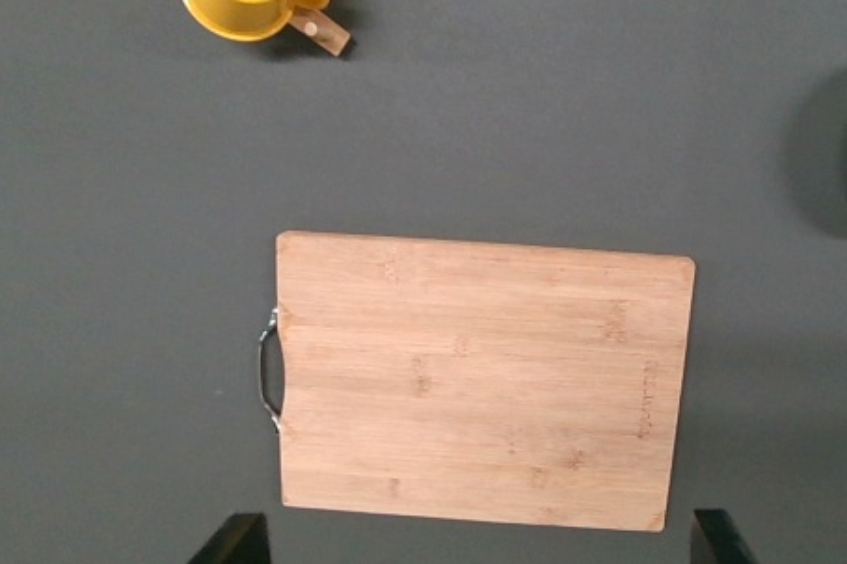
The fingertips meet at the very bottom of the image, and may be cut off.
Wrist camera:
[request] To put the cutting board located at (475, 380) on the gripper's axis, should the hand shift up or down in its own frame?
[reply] It's down.
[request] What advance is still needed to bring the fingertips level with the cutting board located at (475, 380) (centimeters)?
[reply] 42.9 centimeters.
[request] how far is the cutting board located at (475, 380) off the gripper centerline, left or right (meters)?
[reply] Something like 0.034 meters to the left.
